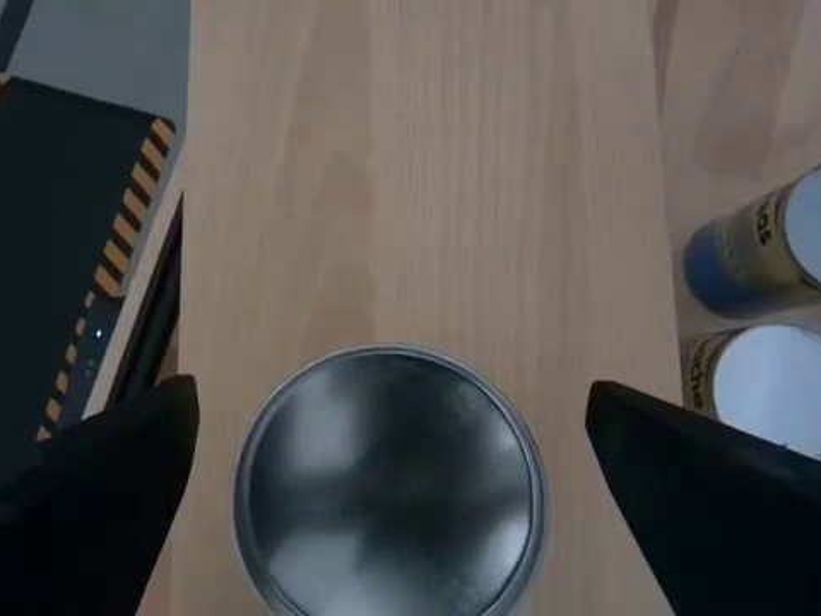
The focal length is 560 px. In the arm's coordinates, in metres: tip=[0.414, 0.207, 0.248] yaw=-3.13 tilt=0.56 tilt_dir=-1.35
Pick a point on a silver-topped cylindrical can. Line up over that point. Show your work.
Silver-topped cylindrical can: at (803, 250)
Where the gripper would land: (409, 411)
Offset right in the picture ≈ 0.179 m
Offset up in the picture ≈ 0.077 m
Picture right, in the arm's axes = (cos(yaw), sin(yaw)) = (cos(-3.13), sin(-3.13)) = (-1.000, -0.012)
Picture up, in the arm's axes = (-sin(yaw), cos(yaw)) = (0.012, -1.000)
Move = offset right * picture right + offset up * picture up = 0.179 * (-1.000, -0.012) + 0.077 * (0.012, -1.000) = (-0.178, -0.079) m
New position = tip + move = (0.414, 0.207) + (-0.178, -0.079) = (0.236, 0.128) m
Length of the move = sqrt((-0.178)^2 + (-0.079)^2) = 0.195 m
Lined up already (within 0.02 m)? 0.195 >= 0.02, so no
